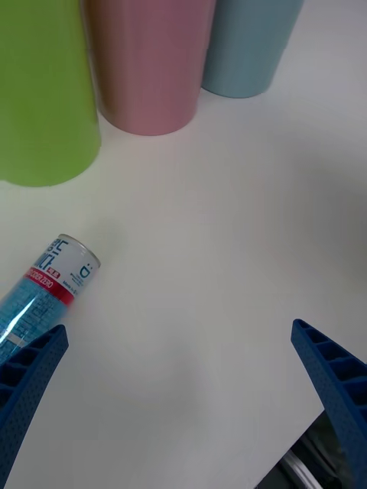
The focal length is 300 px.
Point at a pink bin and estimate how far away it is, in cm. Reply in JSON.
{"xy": [145, 66], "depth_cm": 32.4}
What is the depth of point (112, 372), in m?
0.262
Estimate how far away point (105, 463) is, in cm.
22.9
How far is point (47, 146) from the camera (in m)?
0.303
